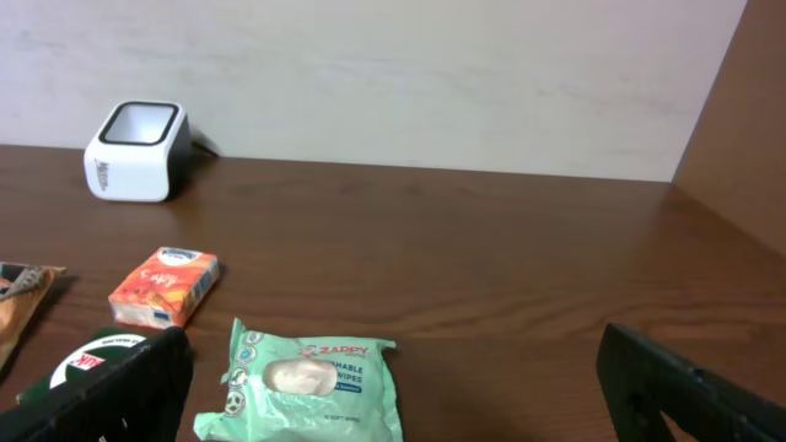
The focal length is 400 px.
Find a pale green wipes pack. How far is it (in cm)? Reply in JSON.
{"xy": [332, 368], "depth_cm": 24.4}
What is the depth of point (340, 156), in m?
0.598
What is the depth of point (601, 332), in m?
0.341
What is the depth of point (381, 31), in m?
0.512
